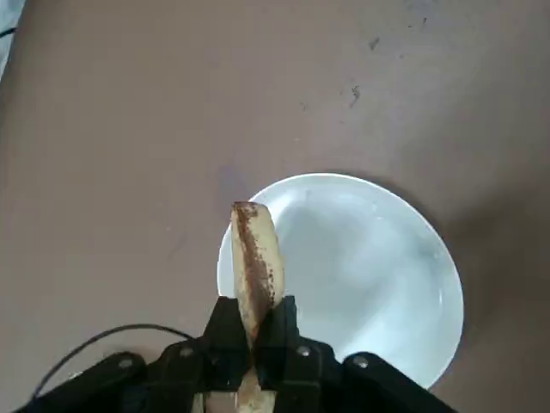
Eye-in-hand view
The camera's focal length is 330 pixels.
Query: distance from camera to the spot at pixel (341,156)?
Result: 24.3 cm
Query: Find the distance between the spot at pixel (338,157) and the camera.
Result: 24.4 cm
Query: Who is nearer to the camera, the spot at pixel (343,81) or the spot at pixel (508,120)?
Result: The spot at pixel (508,120)
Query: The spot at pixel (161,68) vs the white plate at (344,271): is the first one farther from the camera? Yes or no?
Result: Yes
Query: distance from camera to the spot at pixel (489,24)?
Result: 19.4 cm
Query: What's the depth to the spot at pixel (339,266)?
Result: 25.2 cm
